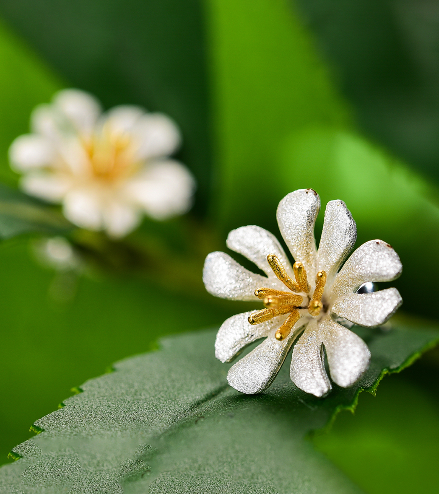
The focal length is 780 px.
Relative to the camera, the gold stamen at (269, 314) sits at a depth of 55 mm.
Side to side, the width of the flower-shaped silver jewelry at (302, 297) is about 15 mm.
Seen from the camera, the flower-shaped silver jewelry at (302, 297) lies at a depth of 56 mm.
